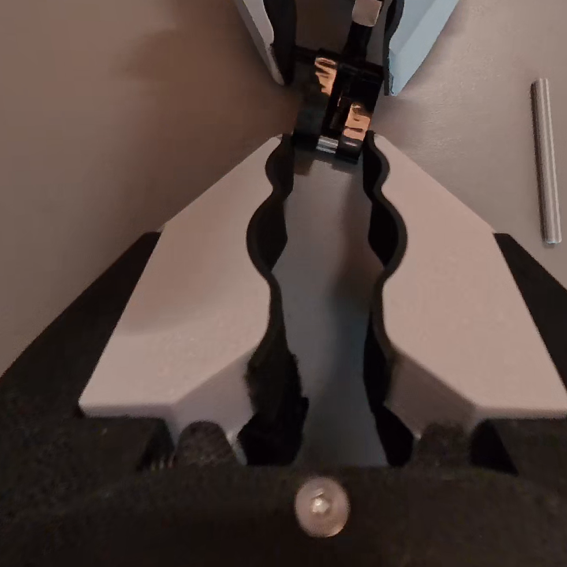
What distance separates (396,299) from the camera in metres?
0.079

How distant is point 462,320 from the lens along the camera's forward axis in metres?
0.076

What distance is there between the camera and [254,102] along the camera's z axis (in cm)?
15.2

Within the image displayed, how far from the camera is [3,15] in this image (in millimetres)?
159

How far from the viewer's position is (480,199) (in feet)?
0.478

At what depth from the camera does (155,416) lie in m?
0.070

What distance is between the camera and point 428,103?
5.75 inches

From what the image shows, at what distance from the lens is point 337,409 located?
0.152 metres
